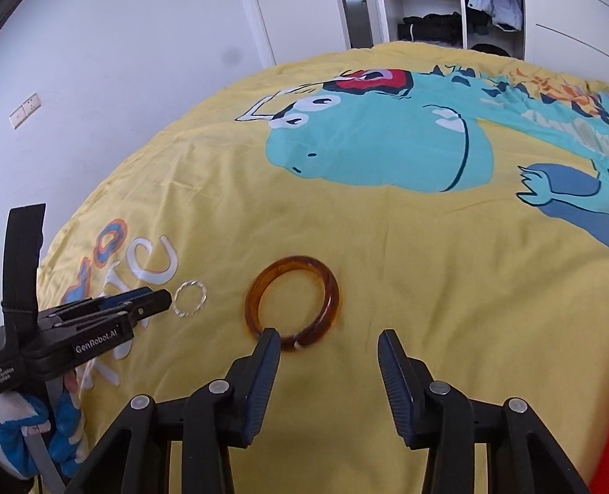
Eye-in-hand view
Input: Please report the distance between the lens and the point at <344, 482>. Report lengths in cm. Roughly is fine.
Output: 11 cm, roughly.
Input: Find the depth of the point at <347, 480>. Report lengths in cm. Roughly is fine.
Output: Its depth is about 11 cm.
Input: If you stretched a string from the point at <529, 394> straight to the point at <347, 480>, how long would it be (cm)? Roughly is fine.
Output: approx 13 cm
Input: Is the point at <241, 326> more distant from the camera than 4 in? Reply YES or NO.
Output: YES
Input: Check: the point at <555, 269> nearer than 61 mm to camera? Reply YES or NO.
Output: NO
